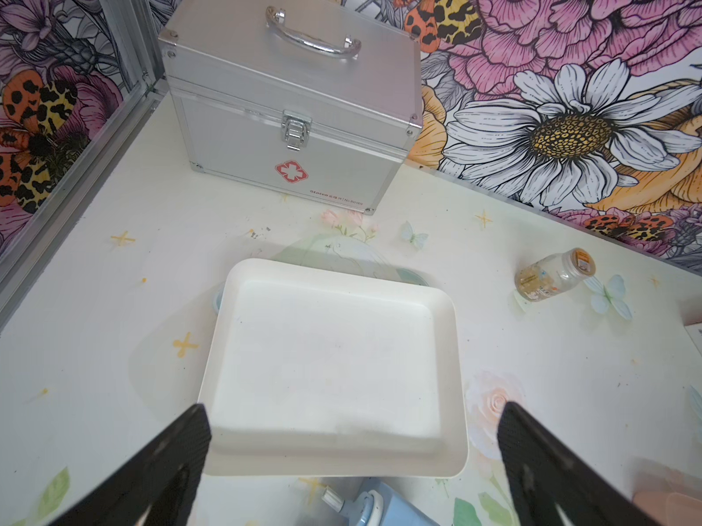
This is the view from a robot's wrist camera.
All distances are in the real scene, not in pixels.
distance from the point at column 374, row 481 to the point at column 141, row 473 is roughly 11 inches
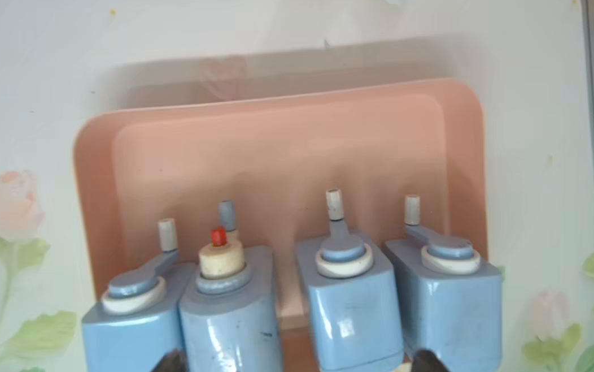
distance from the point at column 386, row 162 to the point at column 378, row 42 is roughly 3 inches
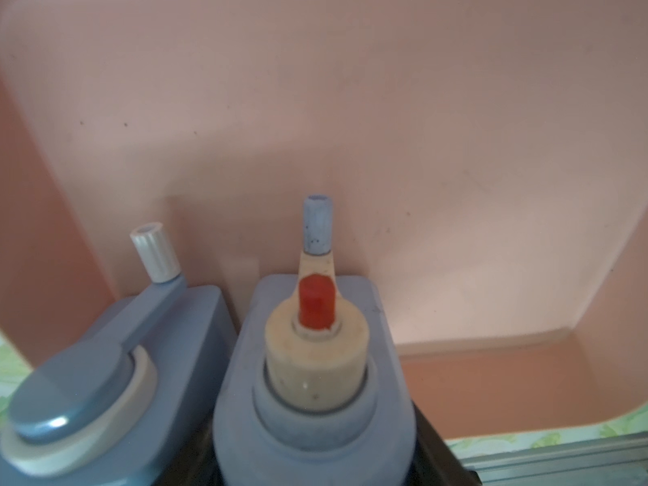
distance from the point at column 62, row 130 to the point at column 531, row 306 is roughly 9 inches
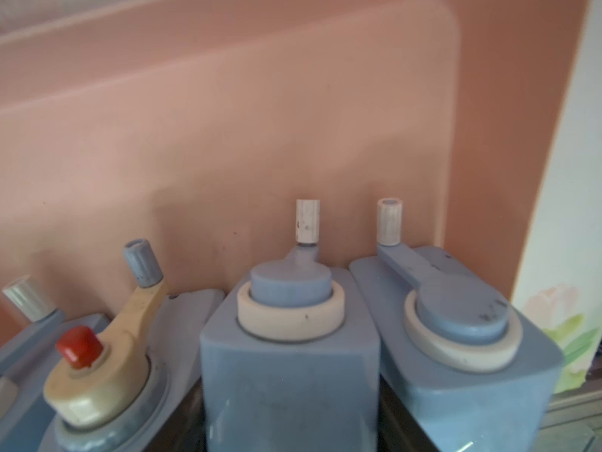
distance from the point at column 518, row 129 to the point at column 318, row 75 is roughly 3 inches
